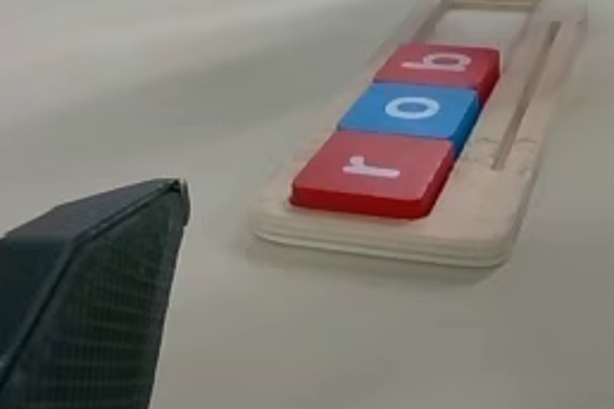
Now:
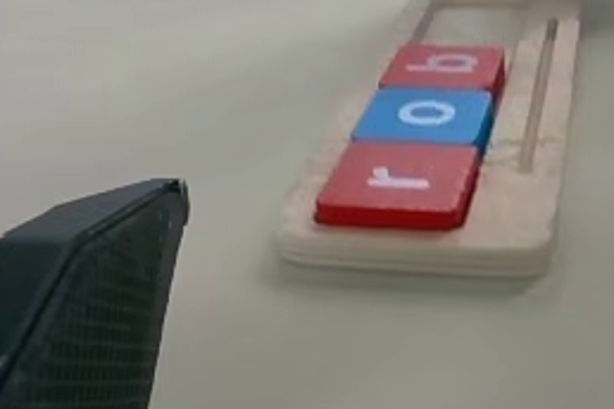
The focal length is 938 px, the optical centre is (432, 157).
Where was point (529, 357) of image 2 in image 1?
[471, 344]
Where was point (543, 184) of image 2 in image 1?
[513, 181]
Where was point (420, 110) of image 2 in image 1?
[406, 105]
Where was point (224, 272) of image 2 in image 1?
[200, 247]
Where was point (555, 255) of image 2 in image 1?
[515, 246]
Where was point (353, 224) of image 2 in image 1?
[325, 208]
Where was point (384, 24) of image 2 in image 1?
[394, 21]
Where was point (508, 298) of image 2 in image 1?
[462, 287]
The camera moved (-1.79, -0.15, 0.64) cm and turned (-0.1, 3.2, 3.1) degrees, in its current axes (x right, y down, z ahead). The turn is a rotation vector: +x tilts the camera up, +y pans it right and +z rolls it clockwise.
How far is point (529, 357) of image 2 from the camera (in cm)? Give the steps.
Same point in image 1: (471, 344)
Lens distortion: small
With the camera's turn undone = (471, 344) rotated by (0.1, -3.2, -3.1) degrees = (429, 341)
Disparity in x = 429 - 529 = -100 px
Pixels from centre = 429 - 432 = -3 px
Depth = (focal length * move right - pixels from centre * move ahead) / disparity = (938 * (-1.79) - (-3) * 0.64) / (-100) = (-1679.02 - (-1.92)) / (-100) = -1677.1 / (-100) = 16.8 cm
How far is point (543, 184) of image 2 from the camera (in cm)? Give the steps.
Same point in image 1: (513, 181)
Lens distortion: small
With the camera's turn undone = (513, 181) rotated by (0.1, -3.2, -3.1) degrees = (462, 176)
Disparity in x = 462 - 543 = -81 px
Pixels from centre = 462 - 432 = 30 px
Depth = (focal length * move right - pixels from centre * move ahead) / disparity = (938 * (-1.79) - 30 * 0.64) / (-81) = (-1679.02 - 19.2) / (-81) = -1698.22 / (-81) = 21.0 cm
